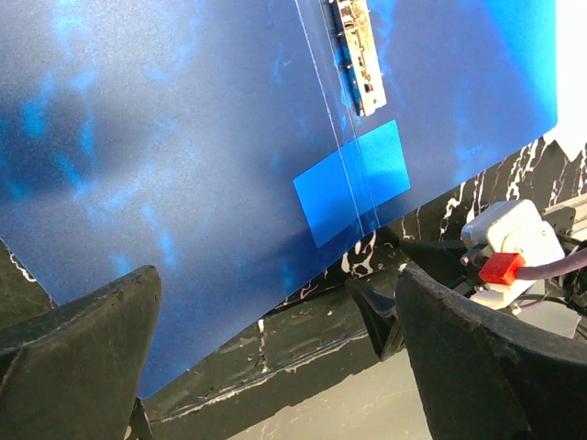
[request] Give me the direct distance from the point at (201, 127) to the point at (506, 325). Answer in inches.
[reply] 9 in.
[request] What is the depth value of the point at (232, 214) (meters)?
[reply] 0.30 m.
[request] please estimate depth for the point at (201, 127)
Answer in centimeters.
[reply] 27 cm.
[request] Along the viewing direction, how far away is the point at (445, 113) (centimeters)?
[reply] 38 cm.
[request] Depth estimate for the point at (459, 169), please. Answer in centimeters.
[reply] 42 cm.
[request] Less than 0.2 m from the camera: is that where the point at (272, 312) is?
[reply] No.
